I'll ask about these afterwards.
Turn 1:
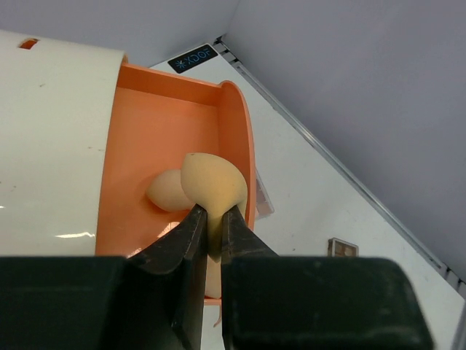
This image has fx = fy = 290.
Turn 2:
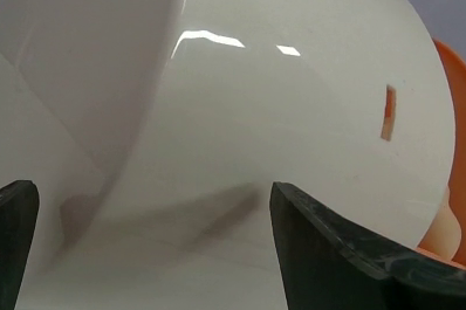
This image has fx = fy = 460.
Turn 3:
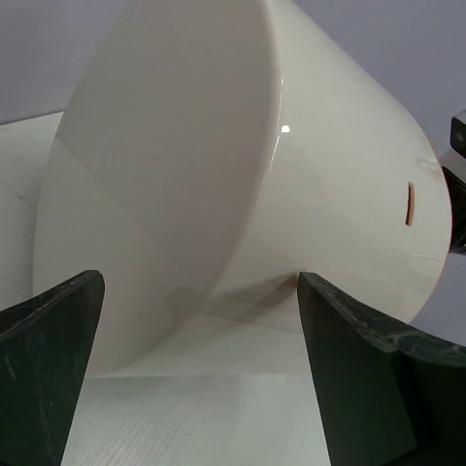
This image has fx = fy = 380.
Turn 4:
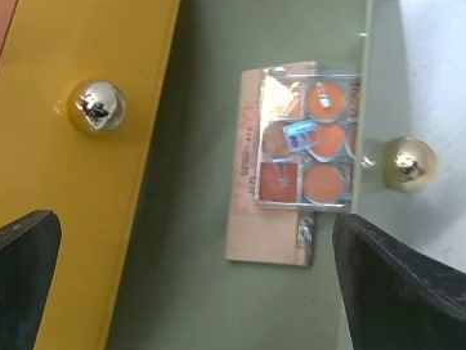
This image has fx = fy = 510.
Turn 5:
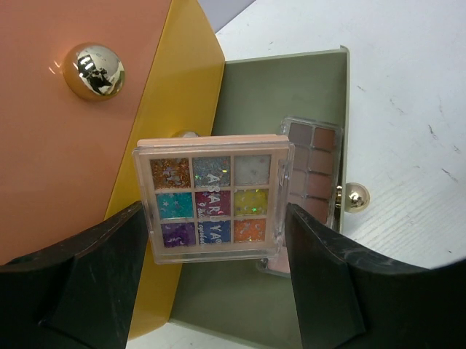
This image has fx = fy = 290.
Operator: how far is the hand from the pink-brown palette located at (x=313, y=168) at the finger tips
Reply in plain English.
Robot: Straight-line range from the fingertips to the pink-brown palette located at (x=313, y=168): 11.5 cm.
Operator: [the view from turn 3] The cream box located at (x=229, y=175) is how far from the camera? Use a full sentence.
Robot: The estimated depth of the cream box located at (x=229, y=175) from the camera is 13.2 cm.
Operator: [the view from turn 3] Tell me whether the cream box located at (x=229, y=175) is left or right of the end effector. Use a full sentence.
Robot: The cream box located at (x=229, y=175) is positioned to the gripper's right.
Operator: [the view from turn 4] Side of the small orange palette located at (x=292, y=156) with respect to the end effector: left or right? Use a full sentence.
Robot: Aligning the TCP with the small orange palette located at (x=292, y=156) requires a shift to the right.
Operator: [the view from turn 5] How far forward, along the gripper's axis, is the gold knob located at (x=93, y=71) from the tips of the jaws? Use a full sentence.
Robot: Moving straight along its axis, the tool tip reaches the level of the gold knob located at (x=93, y=71) after 2.2 cm.
